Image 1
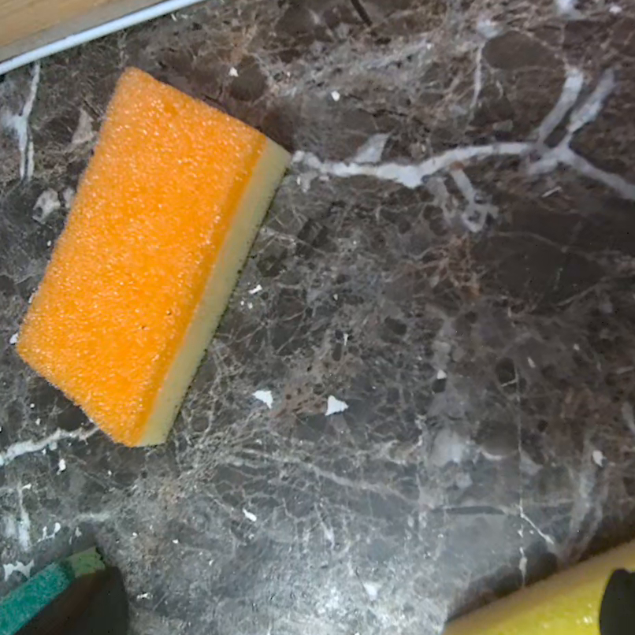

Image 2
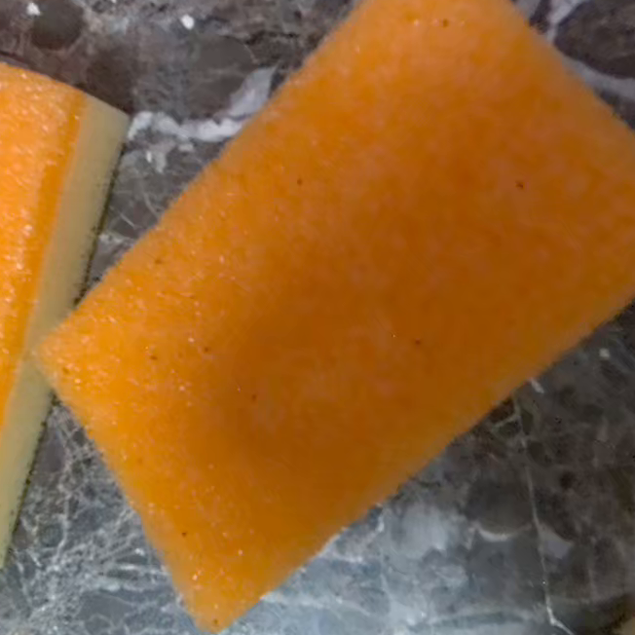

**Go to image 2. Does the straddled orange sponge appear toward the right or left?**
Right.

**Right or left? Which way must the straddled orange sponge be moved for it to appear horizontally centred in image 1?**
Right.

